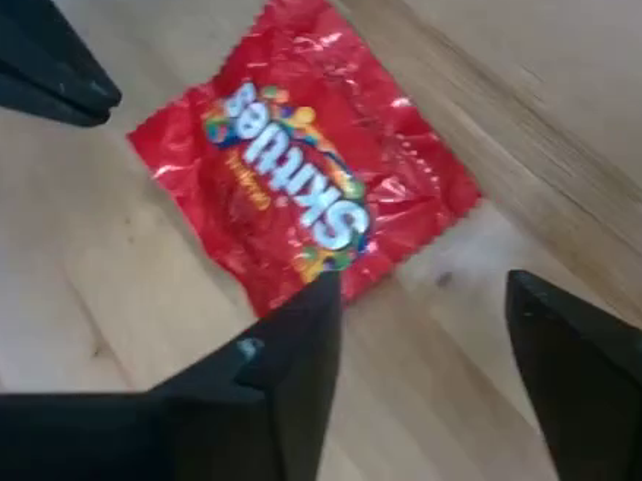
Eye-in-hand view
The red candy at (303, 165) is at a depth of 131 millimetres.
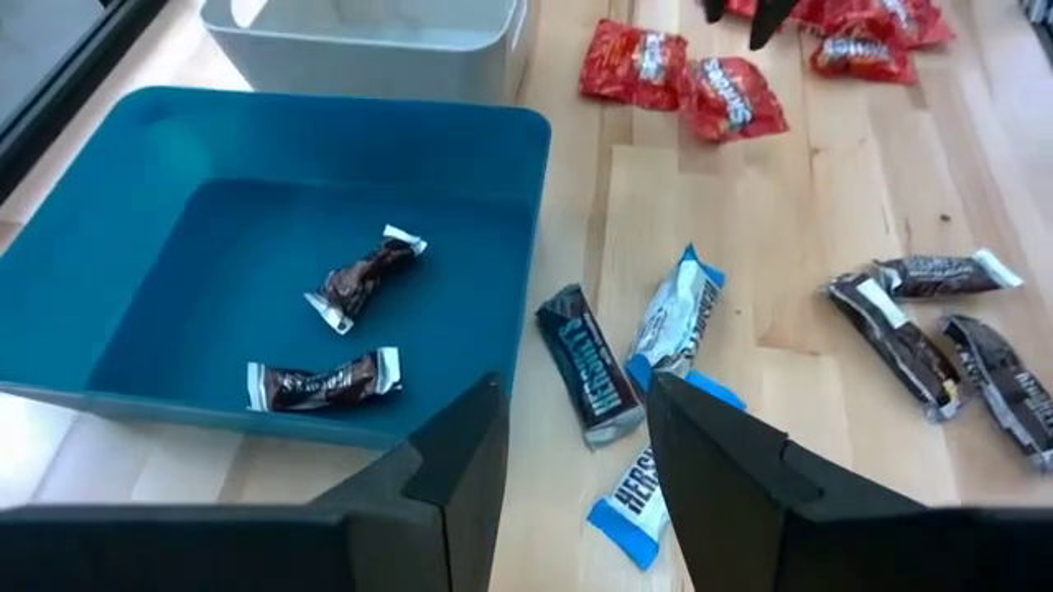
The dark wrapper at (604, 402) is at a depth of 264 millimetres.
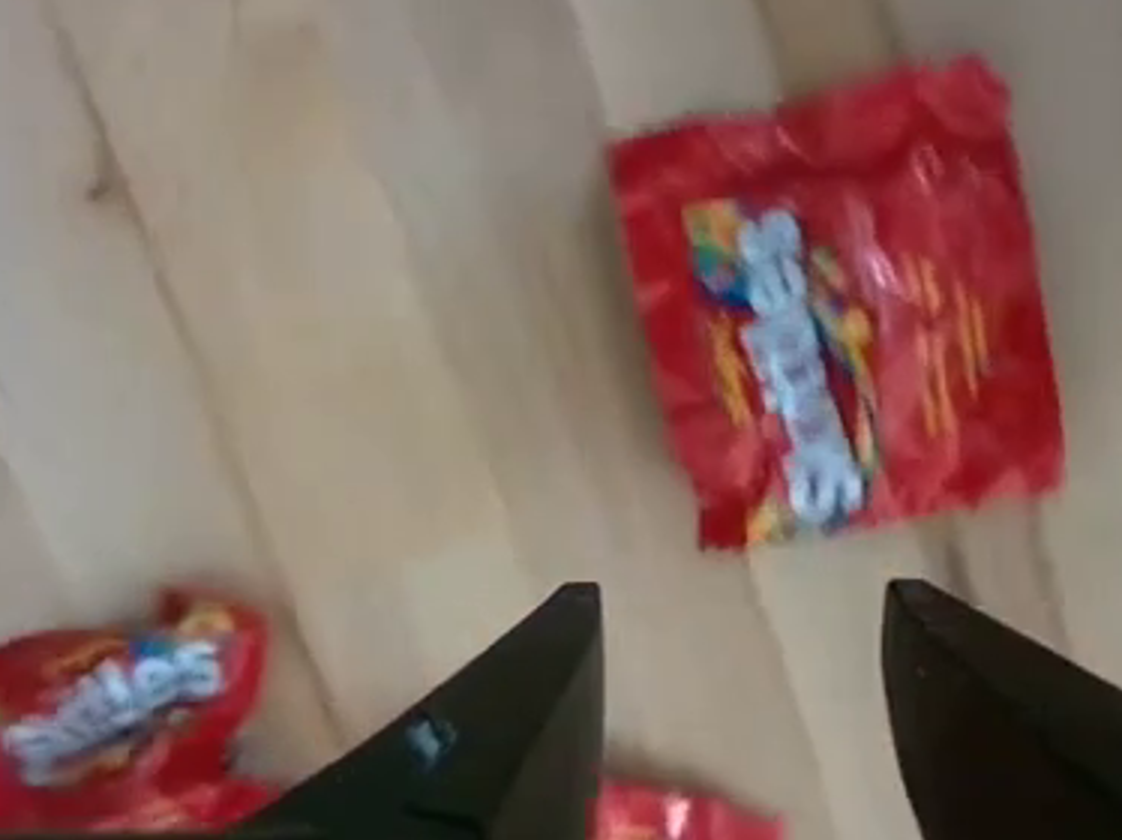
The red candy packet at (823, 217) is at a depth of 177 millimetres.
